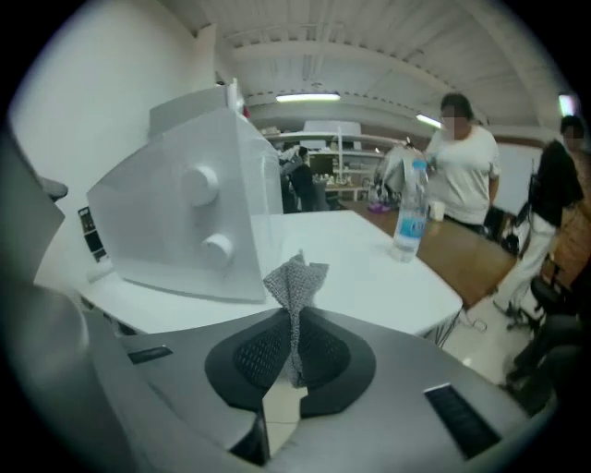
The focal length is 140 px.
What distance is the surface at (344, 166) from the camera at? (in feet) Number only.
12.3
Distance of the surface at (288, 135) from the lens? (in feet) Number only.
10.0
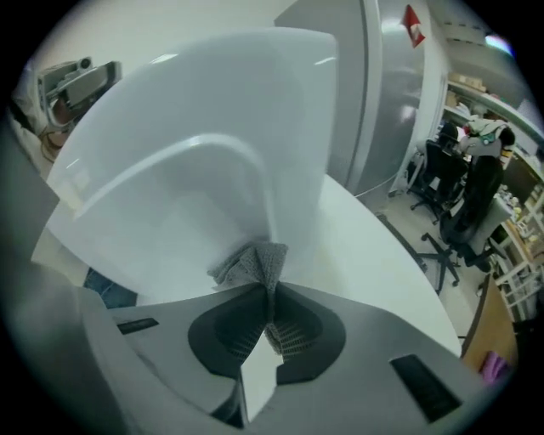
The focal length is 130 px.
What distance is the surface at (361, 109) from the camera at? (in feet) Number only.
1.2
